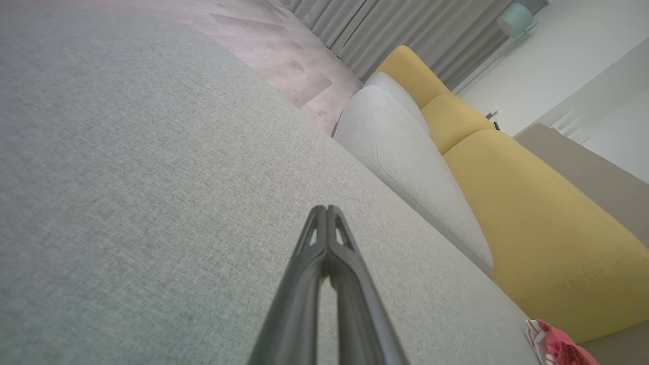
The segment joining the surface at <311, 188> and the surface at <568, 327> has a length of 92.5 cm.
Of the surface at <426, 281> and the surface at <457, 41>, the one farther from the camera is the surface at <457, 41>.
Of the surface at <568, 327> and the surface at <156, 295>, the one farther from the camera is the surface at <568, 327>.
The distance from the camera to the surface at <445, 58> is 306.0 cm.
Comparing how far the surface at <136, 109> and the surface at <311, 188> are from the camera, the farther is the surface at <311, 188>.
